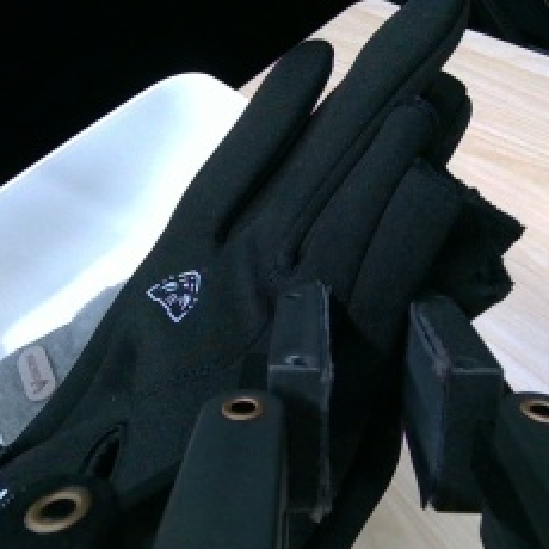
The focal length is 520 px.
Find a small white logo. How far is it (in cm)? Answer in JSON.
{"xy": [175, 292], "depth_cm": 12.3}
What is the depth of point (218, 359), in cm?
10.9
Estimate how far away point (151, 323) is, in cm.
12.1
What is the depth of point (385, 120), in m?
0.107
